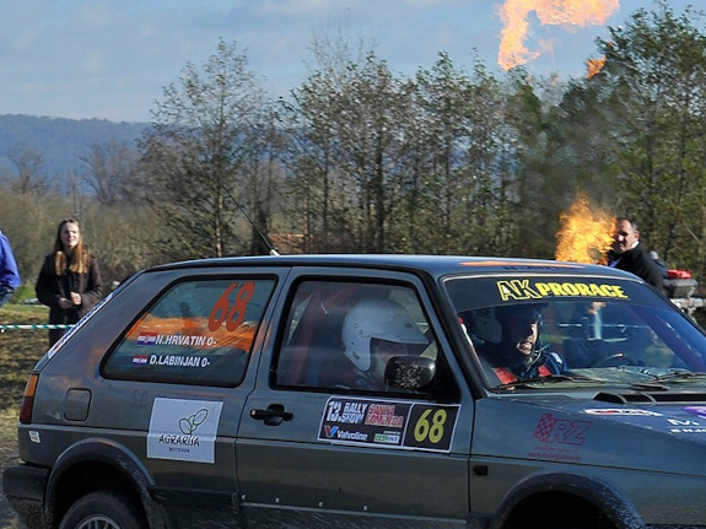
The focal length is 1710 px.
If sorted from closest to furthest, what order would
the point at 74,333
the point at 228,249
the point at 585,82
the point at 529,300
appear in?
the point at 529,300 < the point at 74,333 < the point at 585,82 < the point at 228,249

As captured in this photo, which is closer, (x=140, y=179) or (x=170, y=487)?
(x=170, y=487)

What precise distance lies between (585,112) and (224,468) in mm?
18834

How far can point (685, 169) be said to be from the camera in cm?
3118

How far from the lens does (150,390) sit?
846cm

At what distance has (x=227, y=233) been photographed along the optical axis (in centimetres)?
3417

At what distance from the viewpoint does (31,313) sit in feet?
132

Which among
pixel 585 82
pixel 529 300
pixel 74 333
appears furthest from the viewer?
pixel 585 82

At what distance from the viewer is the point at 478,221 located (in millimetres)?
27204

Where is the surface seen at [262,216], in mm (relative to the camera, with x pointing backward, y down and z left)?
(-30884, -857, 1620)

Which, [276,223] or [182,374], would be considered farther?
[276,223]

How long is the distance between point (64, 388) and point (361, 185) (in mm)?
22084

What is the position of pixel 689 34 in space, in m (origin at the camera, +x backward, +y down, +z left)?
(-30.15, -4.08, -5.96)

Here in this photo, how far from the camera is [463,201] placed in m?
28.0

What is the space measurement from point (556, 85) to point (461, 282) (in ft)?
61.0

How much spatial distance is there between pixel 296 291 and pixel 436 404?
1.15 metres

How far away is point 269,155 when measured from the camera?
3384 cm

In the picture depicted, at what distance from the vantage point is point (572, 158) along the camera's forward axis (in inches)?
996

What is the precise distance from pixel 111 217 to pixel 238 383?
46.5m

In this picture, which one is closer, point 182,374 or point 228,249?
point 182,374

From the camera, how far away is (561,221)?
24705 mm

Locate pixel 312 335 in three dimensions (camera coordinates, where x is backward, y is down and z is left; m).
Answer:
(-7.93, 0.33, 0.19)

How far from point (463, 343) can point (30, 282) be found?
62734mm
